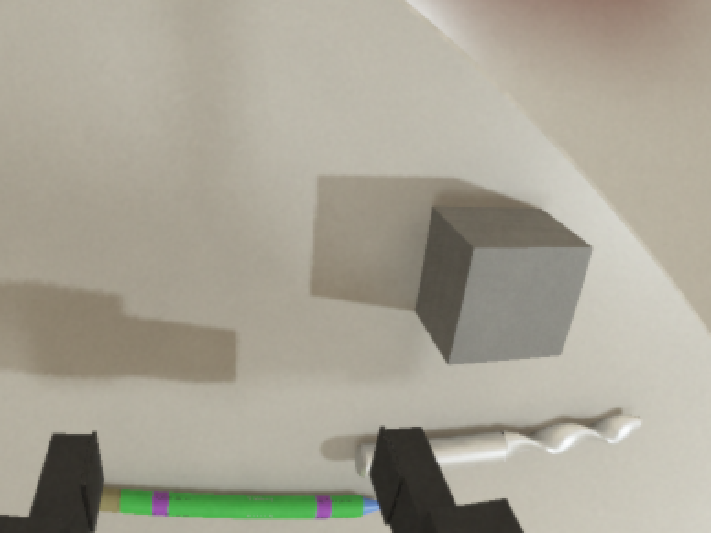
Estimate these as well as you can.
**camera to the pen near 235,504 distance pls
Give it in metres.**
About 0.201 m

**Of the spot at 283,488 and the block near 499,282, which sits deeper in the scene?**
The spot at 283,488

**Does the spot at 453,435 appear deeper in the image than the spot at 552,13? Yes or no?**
No

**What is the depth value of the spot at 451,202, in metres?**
About 0.174 m

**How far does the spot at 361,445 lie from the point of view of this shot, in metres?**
About 0.204 m

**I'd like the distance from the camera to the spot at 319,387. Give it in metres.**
About 0.193 m

